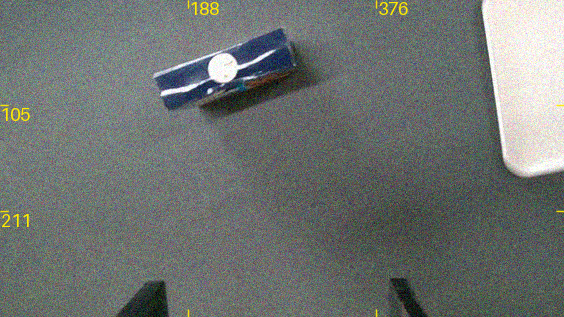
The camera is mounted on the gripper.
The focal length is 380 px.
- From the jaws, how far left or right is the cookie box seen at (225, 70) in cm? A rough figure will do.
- 7 cm left
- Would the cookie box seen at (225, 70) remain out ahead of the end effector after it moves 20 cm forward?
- yes
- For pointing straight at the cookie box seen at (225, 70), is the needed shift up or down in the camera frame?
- up
